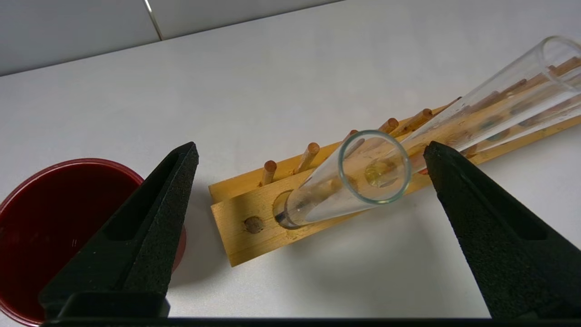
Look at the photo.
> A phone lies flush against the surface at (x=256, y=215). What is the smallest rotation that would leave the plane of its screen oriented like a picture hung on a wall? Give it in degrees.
approx. 87 degrees
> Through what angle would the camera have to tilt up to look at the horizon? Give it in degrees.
approx. 72 degrees
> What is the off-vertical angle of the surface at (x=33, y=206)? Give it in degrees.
approx. 6 degrees
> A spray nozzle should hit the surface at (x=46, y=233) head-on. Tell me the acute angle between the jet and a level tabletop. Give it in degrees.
approx. 5 degrees
